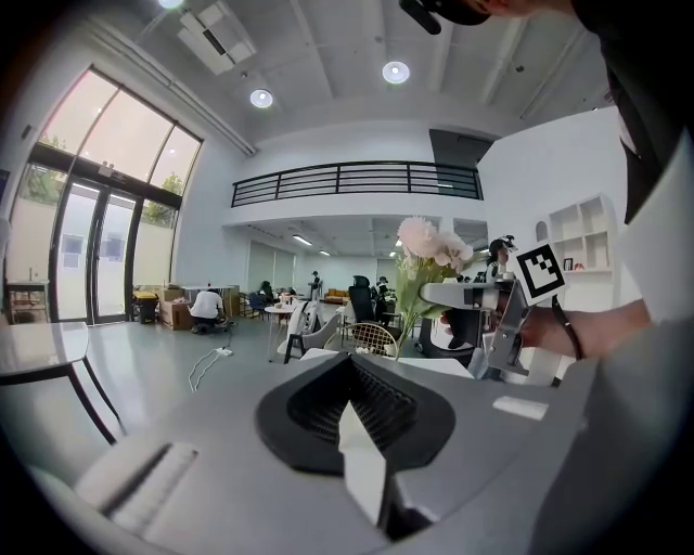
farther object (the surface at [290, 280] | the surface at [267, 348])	The surface at [290, 280]
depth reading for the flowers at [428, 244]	0.2 m
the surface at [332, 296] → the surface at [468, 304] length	6.2 m
